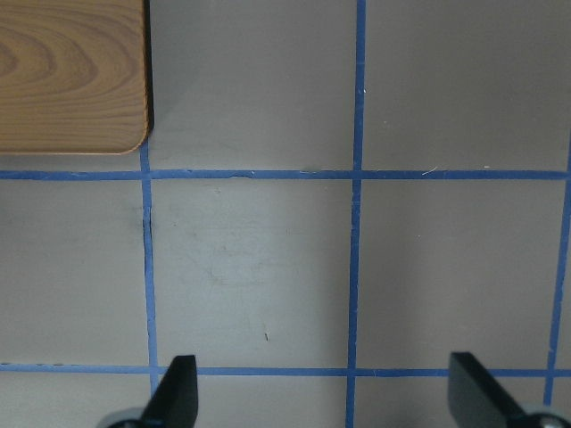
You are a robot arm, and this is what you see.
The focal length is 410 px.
Prompt: Report the depth value at point (x=316, y=374). In inches, please.
Response: 19.8 inches

Prompt: What's the distance to point (x=456, y=299) from the camera position? In inches, please.
Response: 19.2 inches

Prompt: I need the actual distance from point (x=340, y=112) to point (x=499, y=142), not the on-screen one. In inches, please.
Response: 7.1 inches

Prompt: How far does the camera sit from point (x=499, y=142)? In inches, please.
Response: 18.2 inches

Prompt: If I'm looking through this camera, how far away is point (x=64, y=296)? In inches, please.
Response: 19.5 inches

Prompt: Tell me the distance between the camera and point (x=60, y=96). In inches, please.
Response: 18.1 inches

Prompt: Checking: how far is point (x=60, y=96) from point (x=456, y=299)? In inches, please.
Response: 20.0 inches

Prompt: How far away from the viewer does point (x=136, y=407) sit? In inches, please.
Response: 20.2 inches

